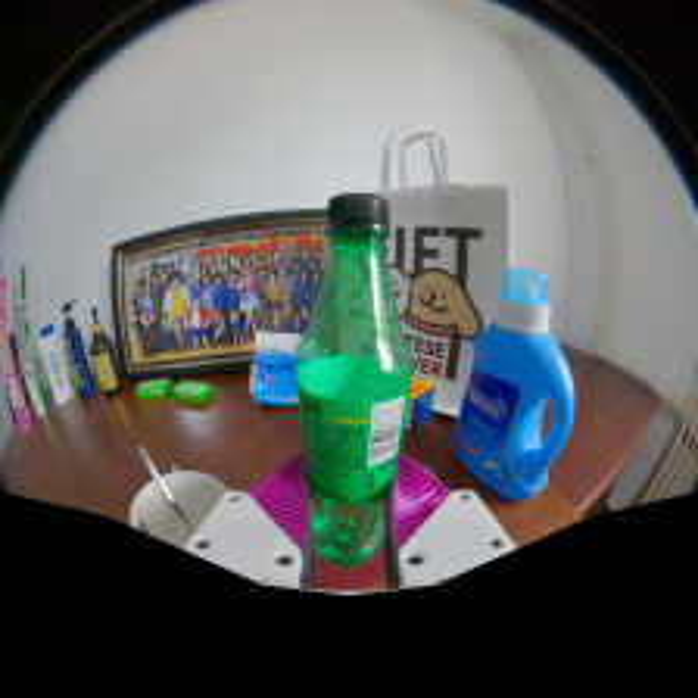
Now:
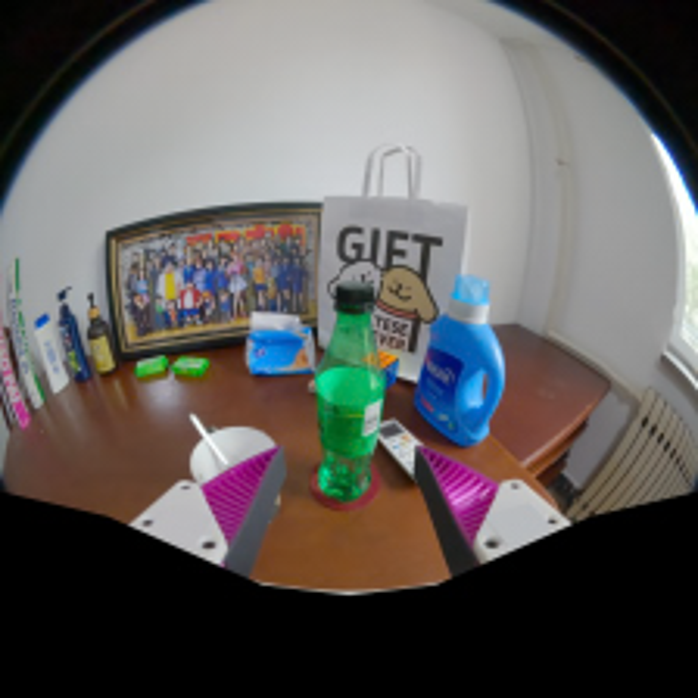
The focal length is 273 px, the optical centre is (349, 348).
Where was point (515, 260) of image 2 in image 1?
[558, 272]
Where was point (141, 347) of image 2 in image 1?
[147, 368]
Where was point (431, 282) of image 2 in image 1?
[471, 286]
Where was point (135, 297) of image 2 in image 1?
[141, 315]
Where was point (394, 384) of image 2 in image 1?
[428, 421]
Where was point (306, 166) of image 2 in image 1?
[324, 172]
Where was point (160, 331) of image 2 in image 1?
[166, 352]
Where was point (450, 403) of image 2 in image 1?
[500, 446]
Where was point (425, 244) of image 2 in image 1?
[460, 238]
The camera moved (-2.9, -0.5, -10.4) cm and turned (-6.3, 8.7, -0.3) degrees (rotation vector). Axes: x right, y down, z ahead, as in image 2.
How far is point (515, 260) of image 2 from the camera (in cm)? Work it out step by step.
In image 1: (558, 272)
Lens distortion: too large to triangulate
Estimated depth ≈ 103.4 cm
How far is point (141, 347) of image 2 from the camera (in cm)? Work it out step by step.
In image 1: (147, 368)
Lens distortion: too large to triangulate
Estimated depth ≈ 55.1 cm
